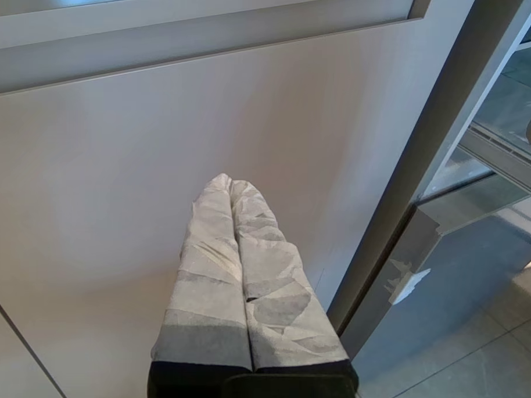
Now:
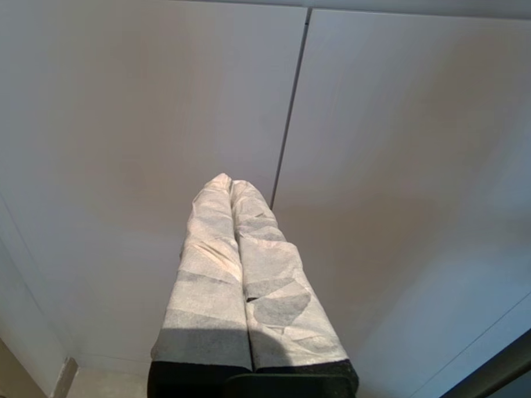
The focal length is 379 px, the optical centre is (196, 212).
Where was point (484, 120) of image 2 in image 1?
[318, 134]
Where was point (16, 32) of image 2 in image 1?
out of view
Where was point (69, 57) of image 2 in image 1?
out of view
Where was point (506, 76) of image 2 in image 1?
[326, 88]
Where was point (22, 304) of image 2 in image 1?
out of view
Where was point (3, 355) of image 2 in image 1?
out of view
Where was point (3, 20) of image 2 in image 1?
out of view
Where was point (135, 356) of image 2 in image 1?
out of view
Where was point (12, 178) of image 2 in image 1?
out of view
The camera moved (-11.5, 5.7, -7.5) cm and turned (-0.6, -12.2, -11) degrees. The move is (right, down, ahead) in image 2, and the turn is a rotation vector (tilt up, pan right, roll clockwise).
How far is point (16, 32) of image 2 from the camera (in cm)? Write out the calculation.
Match in image 1: out of view, so can't triangulate
Estimated depth ~ 44.9 cm
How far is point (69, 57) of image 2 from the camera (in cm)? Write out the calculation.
Match in image 1: out of view, so can't triangulate
Estimated depth ~ 46.3 cm
